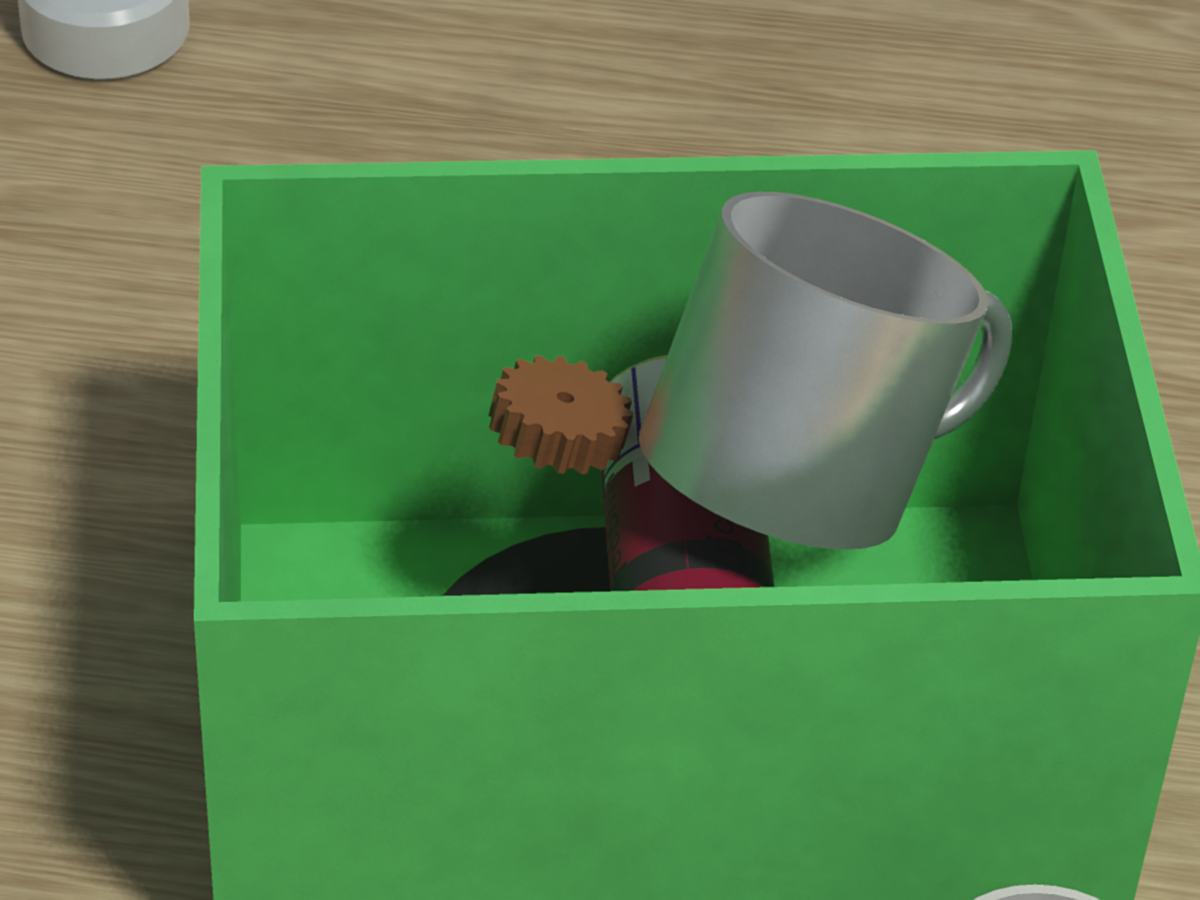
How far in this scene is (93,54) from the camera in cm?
141.5

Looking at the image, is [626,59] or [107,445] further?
[626,59]

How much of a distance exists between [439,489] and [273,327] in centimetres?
10.1

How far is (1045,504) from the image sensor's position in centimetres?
122.5

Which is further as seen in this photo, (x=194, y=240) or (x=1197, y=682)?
(x=194, y=240)

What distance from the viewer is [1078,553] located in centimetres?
117.2

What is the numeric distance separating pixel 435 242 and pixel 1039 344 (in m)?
0.220

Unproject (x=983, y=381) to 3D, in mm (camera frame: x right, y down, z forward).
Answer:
(126, -22, 1129)

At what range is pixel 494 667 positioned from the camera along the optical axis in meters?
1.025

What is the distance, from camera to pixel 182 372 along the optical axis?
1.312m

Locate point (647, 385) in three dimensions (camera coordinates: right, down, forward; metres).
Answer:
(0.016, -0.021, 1.144)

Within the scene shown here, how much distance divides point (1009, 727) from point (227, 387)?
0.920 feet

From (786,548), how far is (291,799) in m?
0.263

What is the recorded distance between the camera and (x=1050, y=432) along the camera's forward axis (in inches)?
47.77

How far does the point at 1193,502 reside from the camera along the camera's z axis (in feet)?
4.216

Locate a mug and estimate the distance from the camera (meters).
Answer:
[818, 370], 1.040 meters

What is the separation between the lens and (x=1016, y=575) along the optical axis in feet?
4.107

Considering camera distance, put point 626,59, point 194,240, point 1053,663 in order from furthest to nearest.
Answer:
1. point 626,59
2. point 194,240
3. point 1053,663
